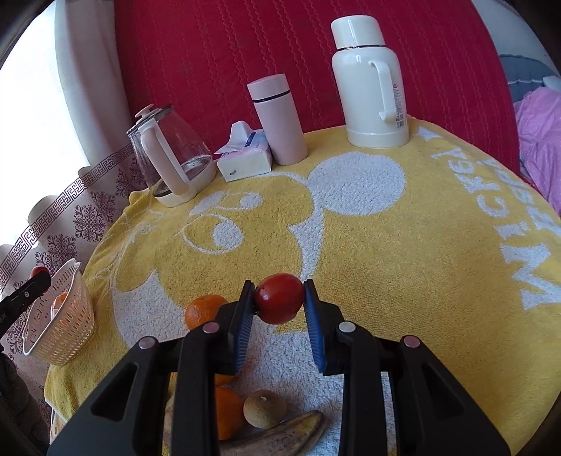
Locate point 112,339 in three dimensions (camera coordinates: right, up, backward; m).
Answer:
(-0.204, -0.133, -0.179)

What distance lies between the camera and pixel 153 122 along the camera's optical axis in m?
0.30

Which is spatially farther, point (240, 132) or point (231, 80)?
point (231, 80)

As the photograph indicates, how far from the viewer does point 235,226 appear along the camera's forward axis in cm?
26.5

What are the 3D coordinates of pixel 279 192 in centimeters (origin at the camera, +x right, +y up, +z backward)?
(0.0, 5.3, -29.1)

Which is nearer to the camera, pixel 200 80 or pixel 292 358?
pixel 292 358

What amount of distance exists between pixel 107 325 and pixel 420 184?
44.5 centimetres

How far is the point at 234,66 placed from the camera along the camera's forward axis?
592mm

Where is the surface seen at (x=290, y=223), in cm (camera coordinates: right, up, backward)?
(1.3, 0.8, -24.2)

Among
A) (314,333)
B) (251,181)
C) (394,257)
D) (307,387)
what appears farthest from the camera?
(251,181)

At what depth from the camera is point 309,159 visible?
0.36m

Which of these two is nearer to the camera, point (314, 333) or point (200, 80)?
point (314, 333)

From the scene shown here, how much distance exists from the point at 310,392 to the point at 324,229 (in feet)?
0.50

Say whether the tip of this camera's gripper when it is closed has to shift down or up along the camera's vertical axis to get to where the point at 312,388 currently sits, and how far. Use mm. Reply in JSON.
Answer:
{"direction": "down", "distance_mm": 66}

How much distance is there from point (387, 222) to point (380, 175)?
90 millimetres

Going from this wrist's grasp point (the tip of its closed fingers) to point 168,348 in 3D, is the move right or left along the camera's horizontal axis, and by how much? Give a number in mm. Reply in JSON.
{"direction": "left", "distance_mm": 45}

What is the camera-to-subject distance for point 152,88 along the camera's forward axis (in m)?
0.65

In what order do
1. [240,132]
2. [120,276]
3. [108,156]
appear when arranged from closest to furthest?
[120,276]
[240,132]
[108,156]

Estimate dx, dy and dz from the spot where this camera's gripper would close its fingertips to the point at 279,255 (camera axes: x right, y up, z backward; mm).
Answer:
(-1, 12, -83)

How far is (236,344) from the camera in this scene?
0.07 m

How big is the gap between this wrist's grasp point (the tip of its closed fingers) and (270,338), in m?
0.05

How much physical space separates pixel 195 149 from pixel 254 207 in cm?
21.9

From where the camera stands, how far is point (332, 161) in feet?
1.04

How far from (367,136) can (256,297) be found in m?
0.34

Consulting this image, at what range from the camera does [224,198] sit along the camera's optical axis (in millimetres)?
336

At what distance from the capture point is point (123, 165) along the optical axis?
70.2 cm

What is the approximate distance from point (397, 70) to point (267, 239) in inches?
13.21
